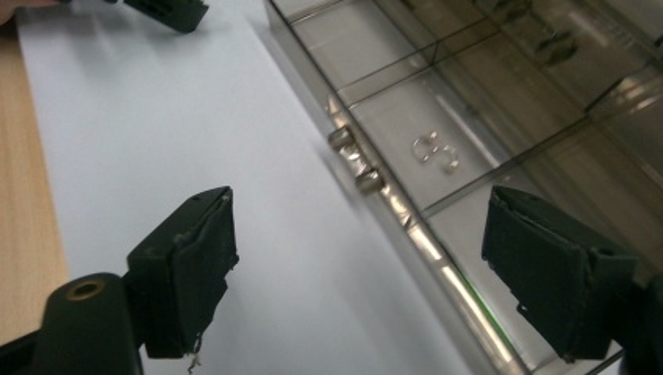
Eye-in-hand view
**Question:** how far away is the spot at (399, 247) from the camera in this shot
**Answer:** The spot at (399, 247) sits about 6.1 inches away.

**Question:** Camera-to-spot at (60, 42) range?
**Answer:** The spot at (60, 42) sits about 8.3 inches away.

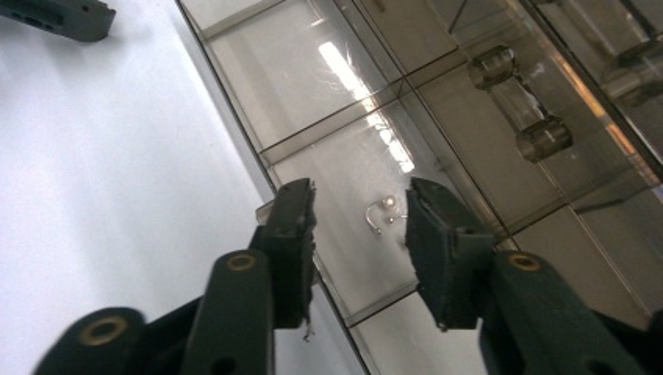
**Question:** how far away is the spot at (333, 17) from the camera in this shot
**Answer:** The spot at (333, 17) sits about 6.5 inches away.

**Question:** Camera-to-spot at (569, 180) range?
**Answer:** The spot at (569, 180) sits about 3.9 inches away.

